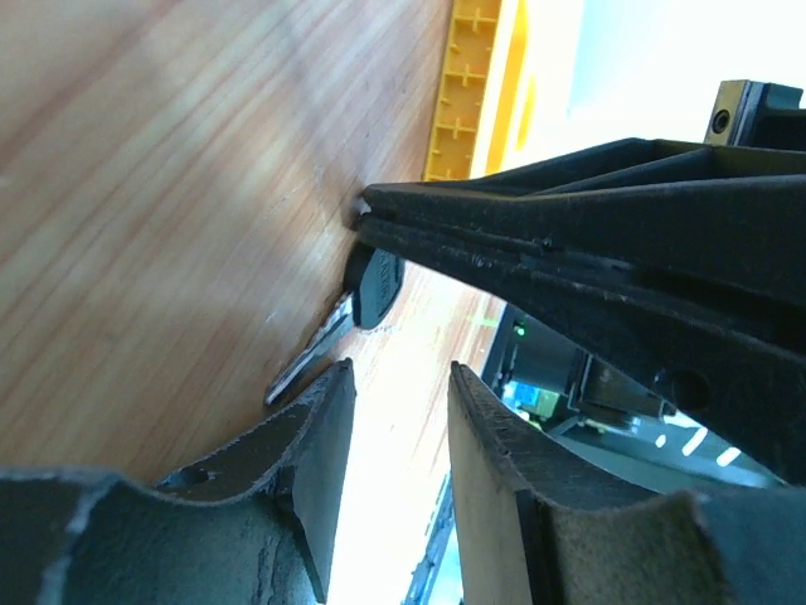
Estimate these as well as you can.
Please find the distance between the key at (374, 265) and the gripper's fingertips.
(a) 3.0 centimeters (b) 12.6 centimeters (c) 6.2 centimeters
a
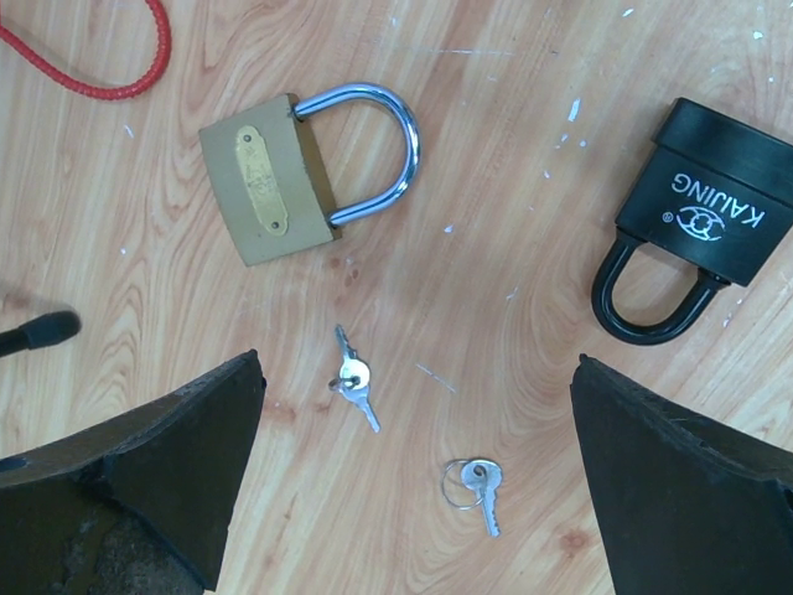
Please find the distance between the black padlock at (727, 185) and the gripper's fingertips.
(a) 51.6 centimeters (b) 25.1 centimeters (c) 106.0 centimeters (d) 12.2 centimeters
d
